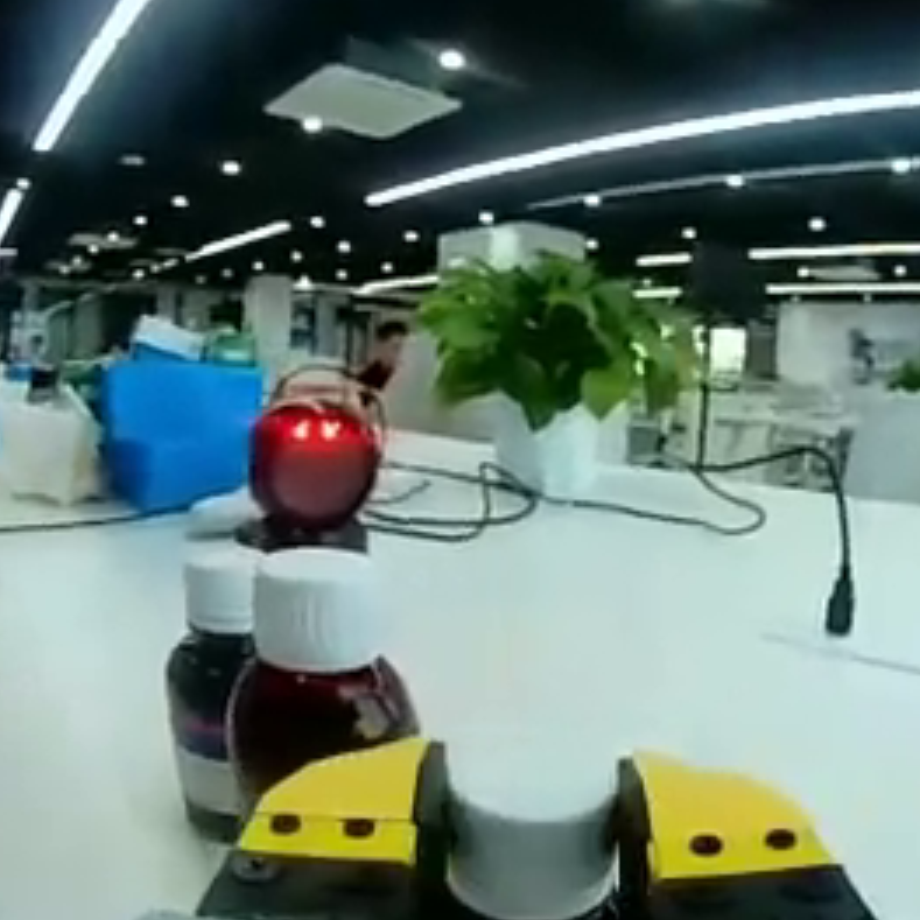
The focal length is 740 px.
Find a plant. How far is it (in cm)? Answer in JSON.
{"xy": [557, 337], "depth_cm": 87.1}
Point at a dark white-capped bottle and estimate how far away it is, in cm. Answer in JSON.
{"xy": [515, 907], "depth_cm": 9.2}
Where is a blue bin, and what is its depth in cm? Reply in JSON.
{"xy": [176, 418], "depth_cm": 66.2}
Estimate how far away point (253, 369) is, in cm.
71.3
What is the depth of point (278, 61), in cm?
378.3
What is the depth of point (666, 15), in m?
3.286
